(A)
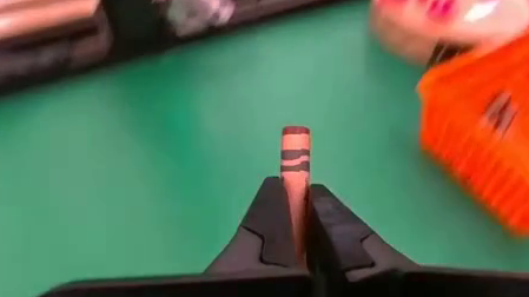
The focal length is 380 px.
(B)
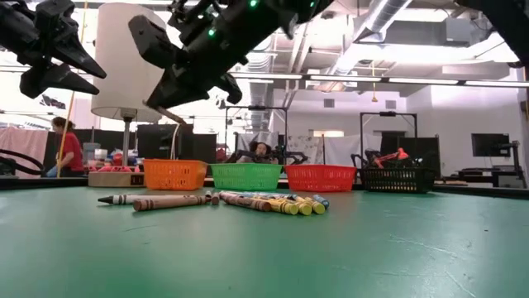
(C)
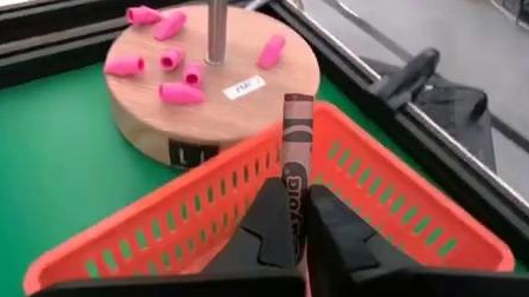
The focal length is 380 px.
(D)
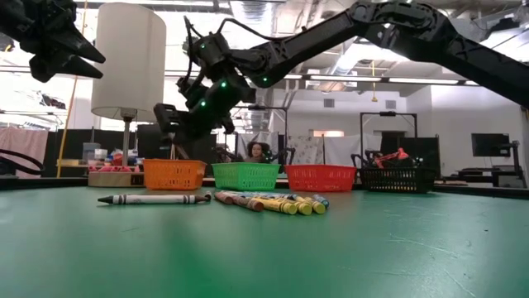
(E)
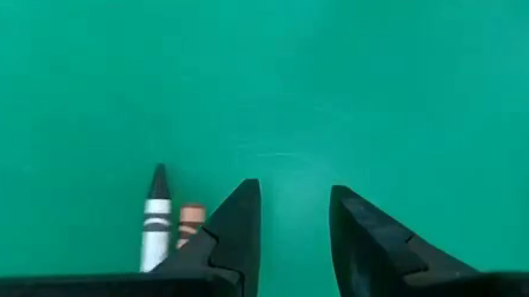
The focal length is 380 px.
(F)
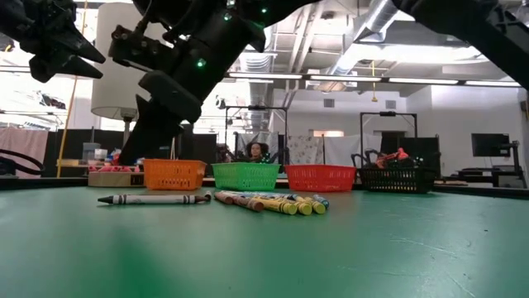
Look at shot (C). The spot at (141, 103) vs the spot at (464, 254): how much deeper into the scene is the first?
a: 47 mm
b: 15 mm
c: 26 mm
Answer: a
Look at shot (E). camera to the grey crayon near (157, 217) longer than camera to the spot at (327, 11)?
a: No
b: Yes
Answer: a
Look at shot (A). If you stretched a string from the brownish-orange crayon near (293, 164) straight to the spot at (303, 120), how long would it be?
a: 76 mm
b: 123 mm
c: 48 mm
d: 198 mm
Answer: d
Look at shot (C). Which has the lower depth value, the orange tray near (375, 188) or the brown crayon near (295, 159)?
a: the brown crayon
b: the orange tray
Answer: a
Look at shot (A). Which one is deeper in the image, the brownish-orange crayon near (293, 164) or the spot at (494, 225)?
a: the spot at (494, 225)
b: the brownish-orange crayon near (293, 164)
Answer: a
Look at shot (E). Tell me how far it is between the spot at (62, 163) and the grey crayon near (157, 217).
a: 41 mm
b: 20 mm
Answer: a
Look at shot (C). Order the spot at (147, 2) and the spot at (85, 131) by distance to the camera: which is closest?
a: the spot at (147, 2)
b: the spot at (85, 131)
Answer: b
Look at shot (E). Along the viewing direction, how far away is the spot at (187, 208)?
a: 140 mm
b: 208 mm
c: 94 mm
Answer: a
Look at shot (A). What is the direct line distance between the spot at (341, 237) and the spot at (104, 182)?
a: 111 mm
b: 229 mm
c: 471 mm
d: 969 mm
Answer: b
